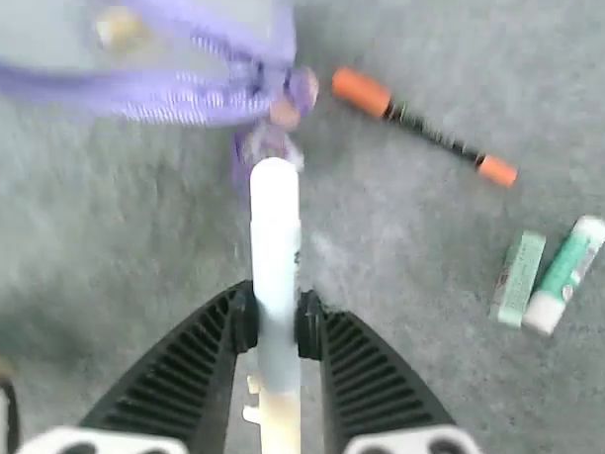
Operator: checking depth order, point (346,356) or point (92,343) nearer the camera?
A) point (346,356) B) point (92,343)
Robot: A)
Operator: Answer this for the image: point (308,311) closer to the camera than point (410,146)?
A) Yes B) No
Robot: A)
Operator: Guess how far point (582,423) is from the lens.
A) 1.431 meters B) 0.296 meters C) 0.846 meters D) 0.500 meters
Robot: B)
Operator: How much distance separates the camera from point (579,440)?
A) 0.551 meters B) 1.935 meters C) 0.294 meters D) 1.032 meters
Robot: C)
